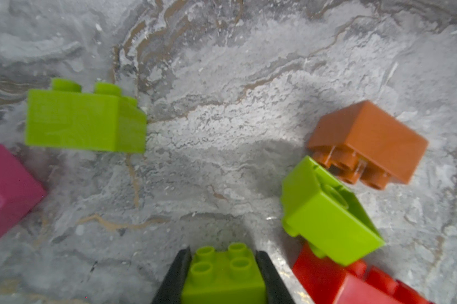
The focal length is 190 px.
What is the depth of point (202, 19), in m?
0.102
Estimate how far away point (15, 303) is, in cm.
9.5
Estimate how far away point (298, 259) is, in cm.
10.1
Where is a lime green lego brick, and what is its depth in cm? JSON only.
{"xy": [224, 290], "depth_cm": 6.9}
